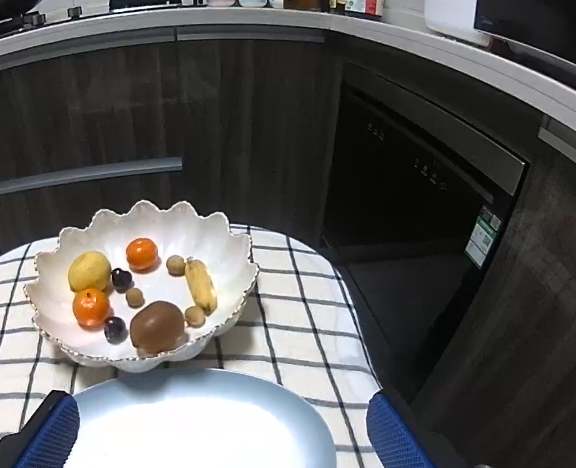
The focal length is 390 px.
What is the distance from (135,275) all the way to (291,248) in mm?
238

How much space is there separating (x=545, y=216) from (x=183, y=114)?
2.644 ft

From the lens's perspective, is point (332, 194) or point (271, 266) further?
point (332, 194)

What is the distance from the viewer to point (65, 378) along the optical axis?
1.173ft

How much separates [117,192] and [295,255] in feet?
2.02

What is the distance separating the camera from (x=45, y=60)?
709mm

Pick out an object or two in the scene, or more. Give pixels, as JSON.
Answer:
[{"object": "microwave", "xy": [573, 14]}]

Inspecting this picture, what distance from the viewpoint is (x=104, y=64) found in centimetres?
77.0

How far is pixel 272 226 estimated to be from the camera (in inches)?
46.11

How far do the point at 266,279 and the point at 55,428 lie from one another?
0.46m

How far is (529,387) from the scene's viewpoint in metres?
0.42

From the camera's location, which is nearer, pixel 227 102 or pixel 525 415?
pixel 525 415

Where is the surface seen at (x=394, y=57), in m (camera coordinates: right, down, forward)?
(0.217, -0.345, 0.681)

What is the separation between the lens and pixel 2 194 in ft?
2.76

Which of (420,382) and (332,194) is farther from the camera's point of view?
(332,194)

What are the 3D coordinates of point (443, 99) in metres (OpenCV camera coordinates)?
(0.260, -0.224, 0.571)

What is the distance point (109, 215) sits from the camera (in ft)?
1.70

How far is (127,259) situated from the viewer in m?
0.50
